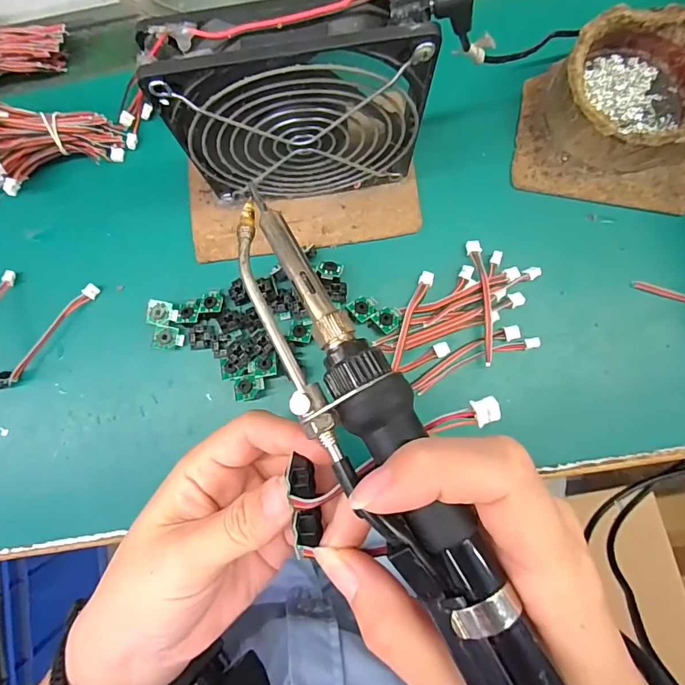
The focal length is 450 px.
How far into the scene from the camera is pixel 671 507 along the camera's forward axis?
99.3cm

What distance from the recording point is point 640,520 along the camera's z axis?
2.431 feet

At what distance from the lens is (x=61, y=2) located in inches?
11.65

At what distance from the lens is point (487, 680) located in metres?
0.12

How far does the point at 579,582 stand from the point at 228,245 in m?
0.24

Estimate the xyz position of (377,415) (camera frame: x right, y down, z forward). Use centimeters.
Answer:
(1.0, 2.0, 12.9)

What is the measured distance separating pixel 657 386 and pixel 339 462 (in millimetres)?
232

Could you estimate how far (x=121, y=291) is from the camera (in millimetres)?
282

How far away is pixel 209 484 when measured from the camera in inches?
7.14

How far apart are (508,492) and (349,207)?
21.1 cm

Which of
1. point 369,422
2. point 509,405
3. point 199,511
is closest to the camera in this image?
point 369,422

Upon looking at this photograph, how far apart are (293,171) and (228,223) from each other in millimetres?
62

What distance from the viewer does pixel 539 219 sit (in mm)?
278

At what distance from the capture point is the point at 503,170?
0.28 meters

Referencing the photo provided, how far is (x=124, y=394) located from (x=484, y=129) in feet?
0.93

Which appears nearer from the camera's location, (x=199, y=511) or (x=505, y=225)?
(x=199, y=511)

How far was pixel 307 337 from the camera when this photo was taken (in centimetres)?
26.7

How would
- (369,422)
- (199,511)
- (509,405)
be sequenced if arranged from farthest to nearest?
(509,405)
(199,511)
(369,422)

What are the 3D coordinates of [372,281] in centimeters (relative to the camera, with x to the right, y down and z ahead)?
(1.8, -3.8, 27.5)

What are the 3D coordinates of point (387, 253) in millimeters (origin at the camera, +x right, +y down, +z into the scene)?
(27, -56, 279)

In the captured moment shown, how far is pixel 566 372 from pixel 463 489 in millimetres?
190

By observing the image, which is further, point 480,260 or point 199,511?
point 480,260

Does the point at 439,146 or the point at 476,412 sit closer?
the point at 476,412
